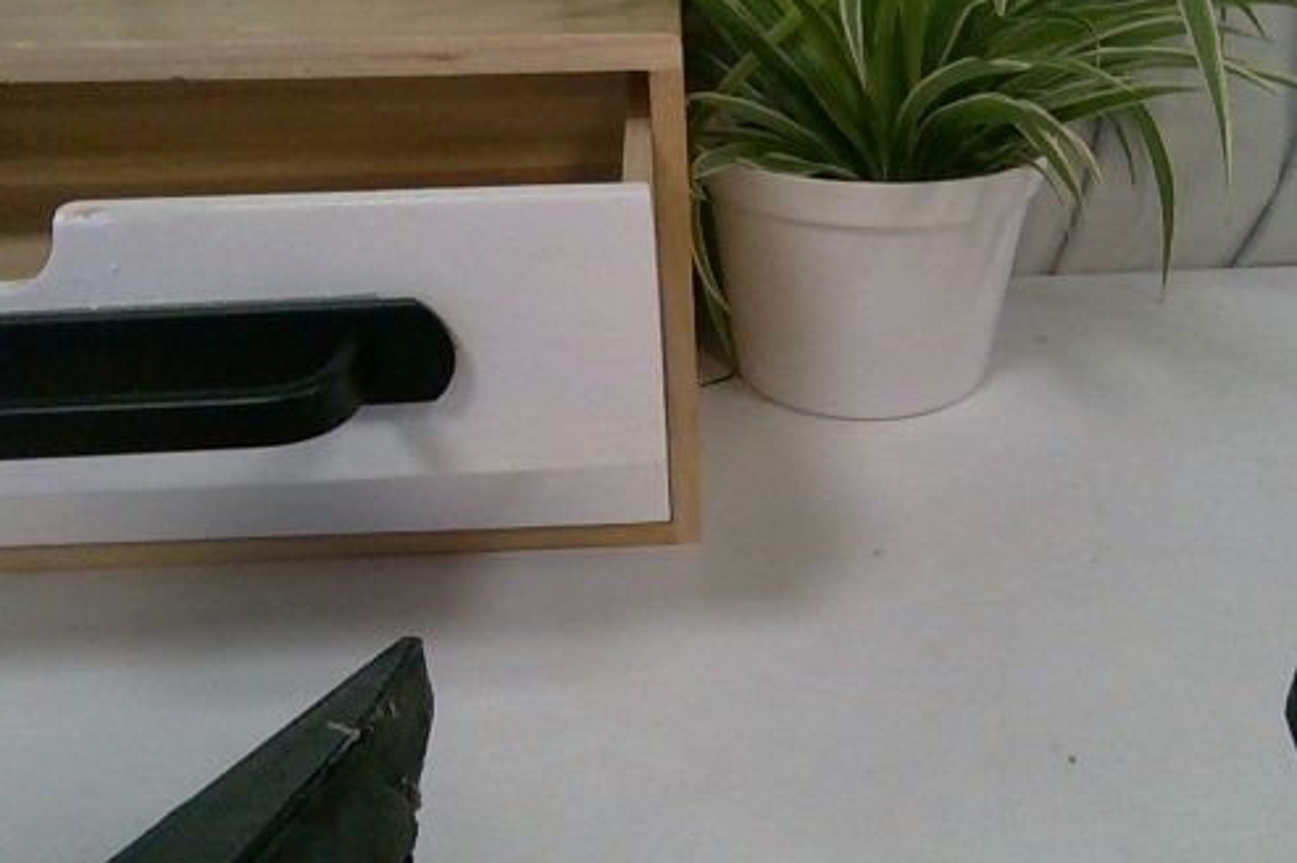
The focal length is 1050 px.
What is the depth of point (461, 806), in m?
0.336
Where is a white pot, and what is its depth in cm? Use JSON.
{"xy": [872, 288], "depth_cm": 48.8}
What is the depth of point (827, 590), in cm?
42.5
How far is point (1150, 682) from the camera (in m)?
0.378
